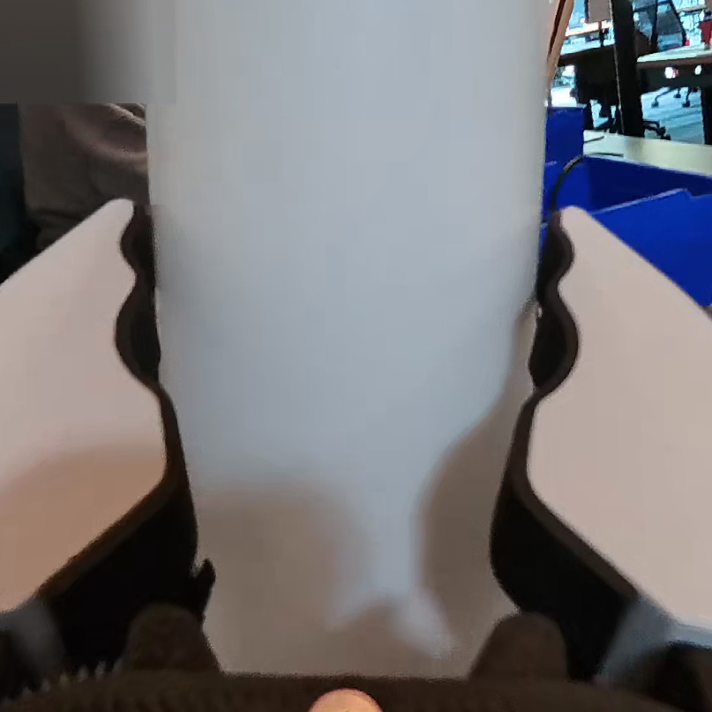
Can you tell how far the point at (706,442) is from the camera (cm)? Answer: 8.2 centimetres
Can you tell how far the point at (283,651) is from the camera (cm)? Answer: 13.4 centimetres
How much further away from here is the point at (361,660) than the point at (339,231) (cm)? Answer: 3.1 centimetres
